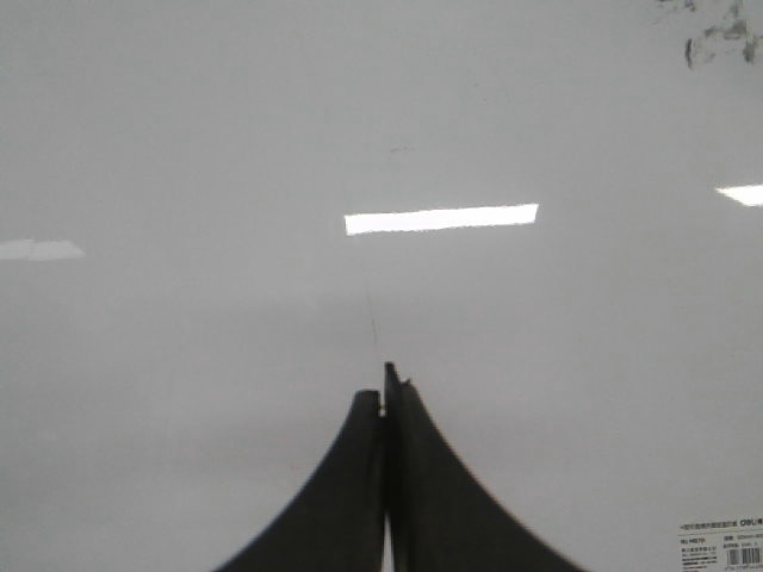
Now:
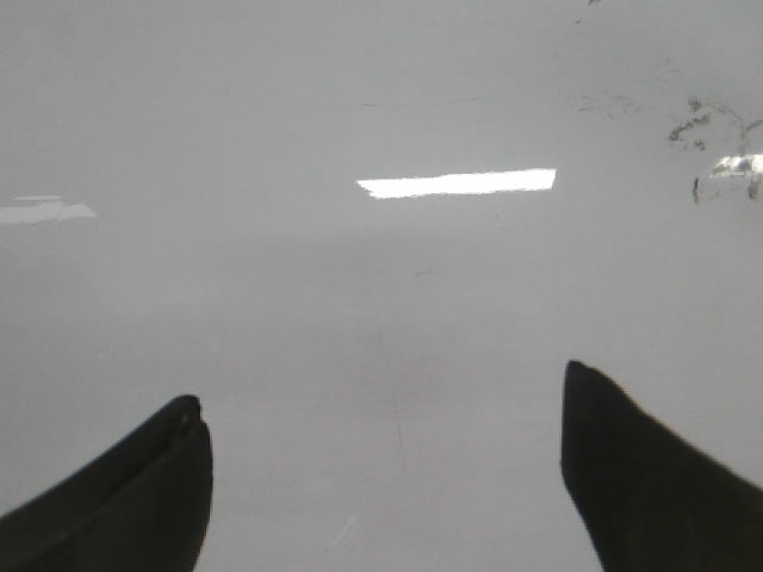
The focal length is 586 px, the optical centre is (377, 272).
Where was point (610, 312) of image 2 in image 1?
[604, 189]
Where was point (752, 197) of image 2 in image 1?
[749, 60]
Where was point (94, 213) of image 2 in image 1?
[38, 95]
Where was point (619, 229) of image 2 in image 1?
[609, 97]
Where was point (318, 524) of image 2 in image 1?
[284, 442]
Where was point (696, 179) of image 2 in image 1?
[689, 41]
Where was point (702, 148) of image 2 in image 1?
[693, 8]
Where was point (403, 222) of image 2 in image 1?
[375, 96]
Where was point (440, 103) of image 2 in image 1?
out of view
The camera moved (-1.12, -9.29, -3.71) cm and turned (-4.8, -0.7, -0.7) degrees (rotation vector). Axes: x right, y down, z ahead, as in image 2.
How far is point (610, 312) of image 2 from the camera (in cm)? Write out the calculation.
Match in image 1: (604, 189)
Lens distortion: small
With the camera's turn undone = (604, 189) rotated by (4.8, 0.7, 0.7) degrees = (617, 141)
Shift in y = 141 - 312 = -171 px
Pixels from centre = 141 - 272 = -131 px
Depth = (focal length · move down - pixels from centre · move ahead) / shift = (586 · (-9.29) - (-131) · (-3.71)) / (-171) = (-5443.94 - 486.01) / (-171) = -5929.95 / (-171) = 34.7 cm
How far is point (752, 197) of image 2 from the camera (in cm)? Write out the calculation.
Match in image 1: (749, 60)
Lens distortion: small
With the camera's turn undone = (749, 60) rotated by (4.8, 0.7, 0.7) degrees = (775, 5)
Shift in y = 5 - 197 = -192 px
Pixels from centre = 5 - 272 = -267 px
Depth = (focal length · move down - pixels from centre · move ahead) / shift = (586 · (-9.29) - (-267) · (-3.71)) / (-192) = (-5443.94 - 990.57) / (-192) = -6434.51 / (-192) = 33.5 cm
